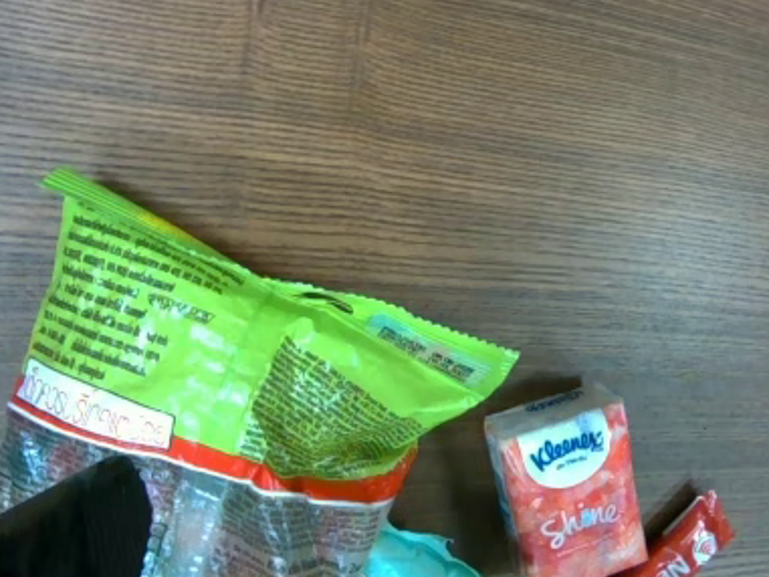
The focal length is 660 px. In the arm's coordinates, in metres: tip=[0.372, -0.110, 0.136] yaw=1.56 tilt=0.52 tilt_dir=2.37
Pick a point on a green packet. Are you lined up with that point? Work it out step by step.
Green packet: pixel (265, 380)
Spot straight below the gripper: (338, 340)
Offset right in the image ≈ -0.022 m
Offset up in the image ≈ -0.009 m
Image right, in the arm's axes = (cos(yaw), sin(yaw)) = (cos(1.56), sin(1.56)) = (0.011, 1.000)
Image up, in the arm's axes = (-sin(yaw), cos(yaw)) = (-1.000, 0.011)
Move = offset right × image right + offset up × image up = -0.022 × (0.011, 1.000) + (-0.009) × (-1.000, 0.011) = (0.009, -0.022) m
Target = tip + move = (0.372, -0.110) + (0.009, -0.022) = (0.381, -0.132) m
Length of the move = √(0.009² + (-0.022)²) = 0.024 m
Lined up (within 0.02 m)? 0.024 ≥ 0.02, so no
